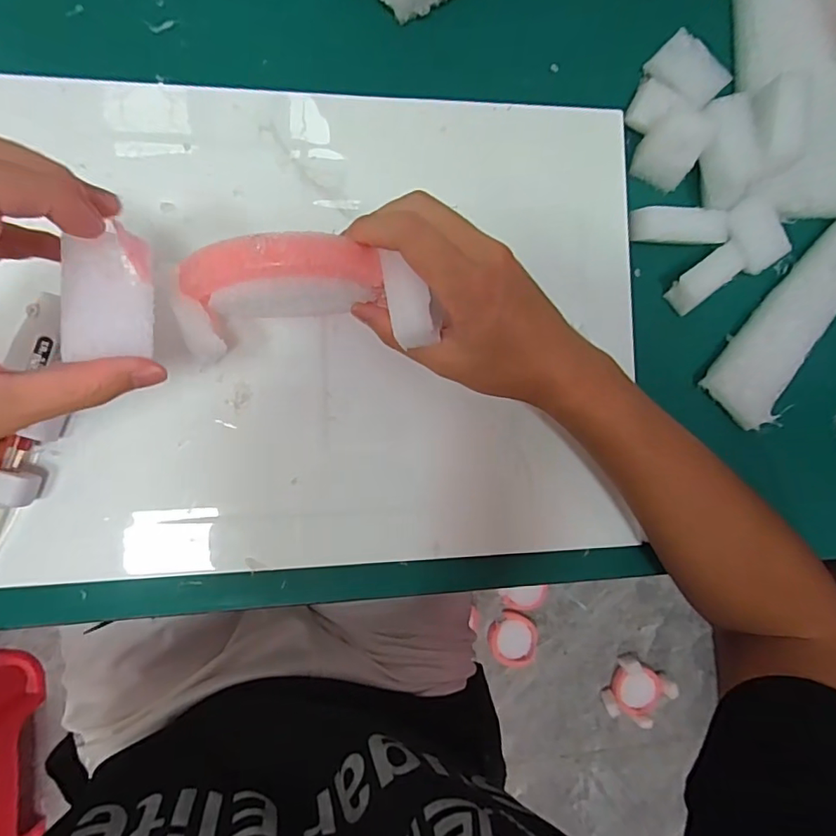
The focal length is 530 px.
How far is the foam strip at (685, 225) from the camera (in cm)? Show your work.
Opposite edges: (629, 224), (727, 227)
True size ≈ 6.6 cm
Apparent size = √((727 - 629)² + (227 - 224)²) = 98 px
Distance = focal length · true size / apparent size = 530 · 6.6 / 98 = 35.7 cm
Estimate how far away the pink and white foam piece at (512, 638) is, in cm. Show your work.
Opposite edges: (511, 609), (511, 668)
True size ≈ 12.4 cm
Apparent size = 668 - 609 = 59 px
Distance = focal length · true size / apparent size = 530 · 12.4 / 59 = 111.4 cm
